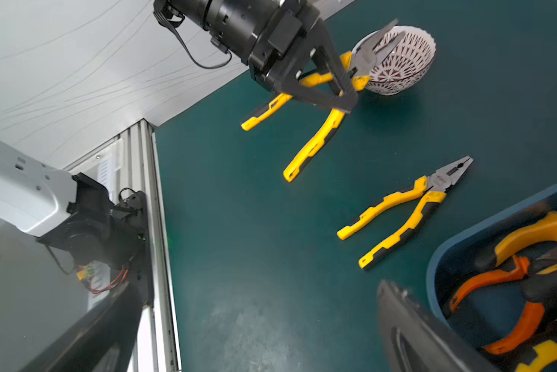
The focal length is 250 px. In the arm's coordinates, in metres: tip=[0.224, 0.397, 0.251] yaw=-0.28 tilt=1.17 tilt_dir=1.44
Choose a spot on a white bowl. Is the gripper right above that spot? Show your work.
White bowl: at (403, 61)
Spot straight below the gripper: (326, 351)
Offset right in the image ≈ 0.179 m
Offset up in the image ≈ 0.333 m
Image right, in the arm's axes = (cos(yaw), sin(yaw)) = (cos(-0.28), sin(-0.28)) = (0.961, -0.276)
Image up, in the arm's axes = (-sin(yaw), cos(yaw)) = (0.276, 0.961)
Move = offset right × image right + offset up × image up = 0.179 × (0.961, -0.276) + 0.333 × (0.276, 0.961) = (0.264, 0.271) m
New position = tip + move = (0.224, 0.397) + (0.264, 0.271) = (0.488, 0.668) m
Distance to move = √(0.264² + 0.271²) = 0.378 m
Lined up (within 0.02 m)? 0.378 ≥ 0.02, so no
